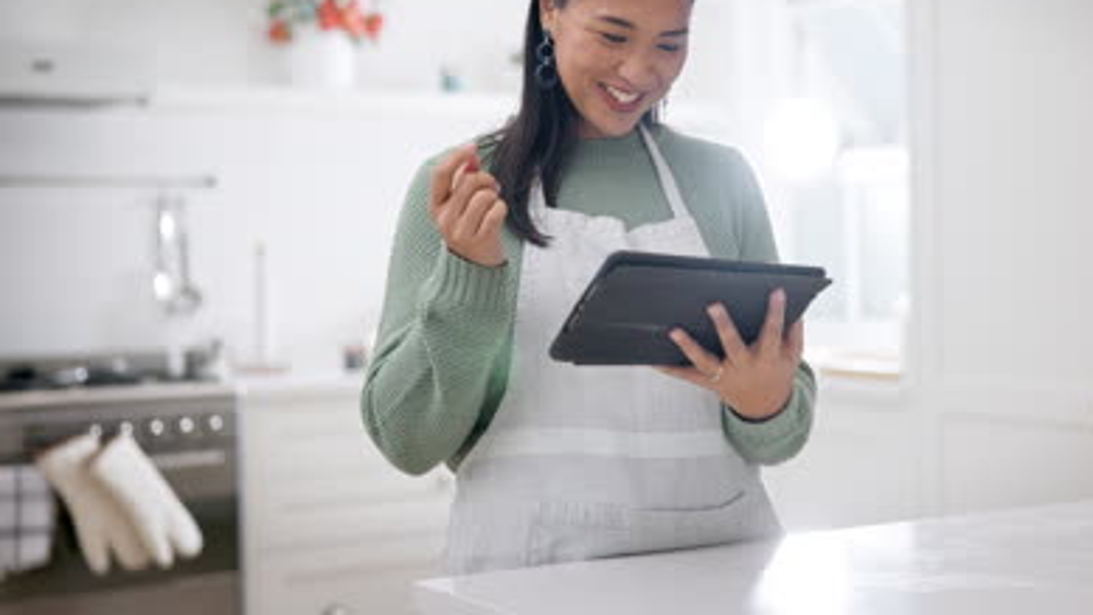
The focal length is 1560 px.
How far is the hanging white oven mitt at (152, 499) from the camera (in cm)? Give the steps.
Edge pixels: (106, 441), (191, 558)
Real size ≈ 35.3 cm
Size in the image = √((191 − 106)² + (558 − 441)²) = 145 px
Depth = focal length × real size ÷ size in the image = 1560 × 35.3 ÷ 145 = 379.8 cm
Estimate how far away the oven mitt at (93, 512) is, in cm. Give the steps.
Edge pixels: (74, 437), (130, 570)
Real size ≈ 34.8 cm
Size in the image = √((130 − 74)² + (570 − 437)²) = 144 px
Depth = focal length × real size ÷ size in the image = 1560 × 34.8 ÷ 144 = 377.0 cm
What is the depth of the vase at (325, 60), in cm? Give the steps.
Edge pixels: (283, 57), (357, 57)
Real size ≈ 21.6 cm
Size in the image = 357 − 283 = 74 px
Depth = focal length × real size ÷ size in the image = 1560 × 21.6 ÷ 74 = 455.4 cm
